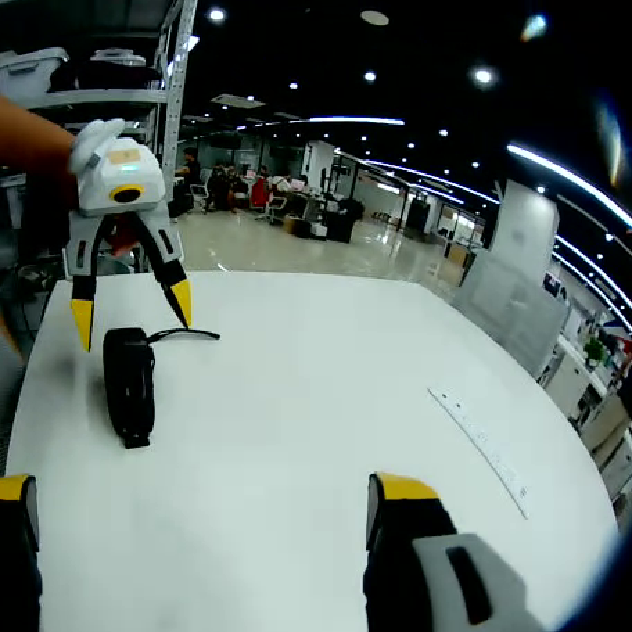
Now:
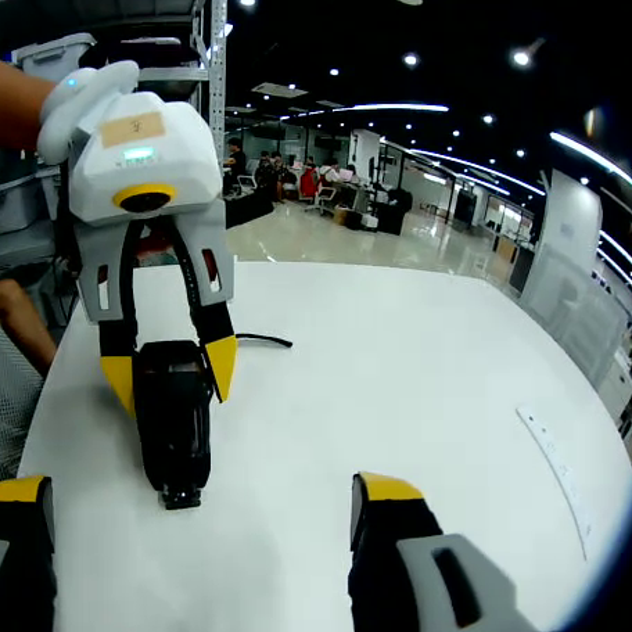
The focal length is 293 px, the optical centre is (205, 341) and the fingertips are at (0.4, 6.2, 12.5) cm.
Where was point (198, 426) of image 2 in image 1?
[145, 380]
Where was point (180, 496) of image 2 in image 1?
[135, 437]
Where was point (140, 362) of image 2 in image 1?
[106, 339]
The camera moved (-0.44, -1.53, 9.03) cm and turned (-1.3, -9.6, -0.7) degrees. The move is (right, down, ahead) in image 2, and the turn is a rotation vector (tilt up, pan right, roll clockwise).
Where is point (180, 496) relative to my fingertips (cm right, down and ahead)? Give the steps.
Match in image 1: (135, 437)
Lens distortion: too large to triangulate
Depth by eye: about 17.0 cm
Right of the camera: about -1.6 cm
Down from the camera: about 10.0 cm
Offset = (right, down, depth) - fingertips = (-1.6, 10.0, 17.0) - (0.4, 6.2, 12.5) = (-2.0, 3.8, 4.5) cm
Between the fingers? no
